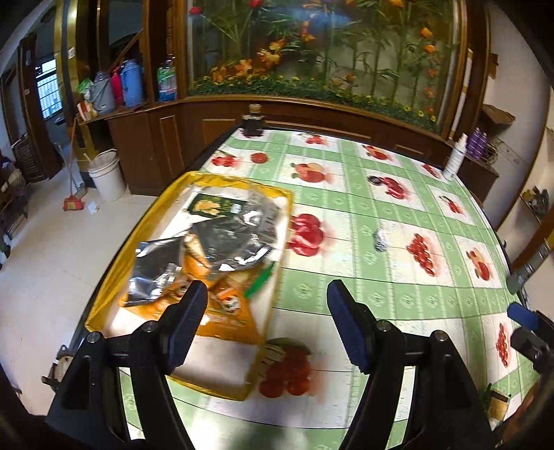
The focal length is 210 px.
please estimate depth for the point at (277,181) 0.419 m.
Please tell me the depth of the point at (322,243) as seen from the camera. 0.309 m.
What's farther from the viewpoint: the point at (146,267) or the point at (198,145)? The point at (198,145).
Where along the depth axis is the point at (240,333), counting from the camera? 0.186 m.
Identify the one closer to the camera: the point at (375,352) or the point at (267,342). The point at (375,352).
